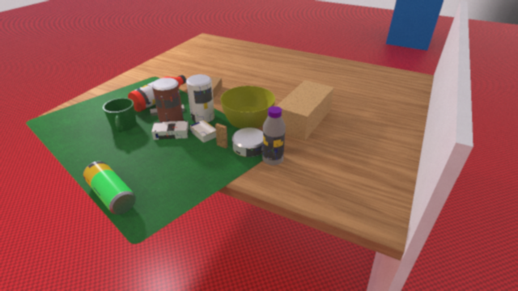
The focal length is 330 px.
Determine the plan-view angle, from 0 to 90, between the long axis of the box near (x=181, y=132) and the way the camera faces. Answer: 84°
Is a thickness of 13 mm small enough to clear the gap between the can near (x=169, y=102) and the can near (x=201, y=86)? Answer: yes
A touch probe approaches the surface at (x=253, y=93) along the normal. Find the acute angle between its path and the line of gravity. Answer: 78°
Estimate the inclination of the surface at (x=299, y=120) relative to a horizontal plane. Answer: 90°
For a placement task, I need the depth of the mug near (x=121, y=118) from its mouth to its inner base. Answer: 60 mm
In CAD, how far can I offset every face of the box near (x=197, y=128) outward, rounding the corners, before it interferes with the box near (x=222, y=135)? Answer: 27 mm
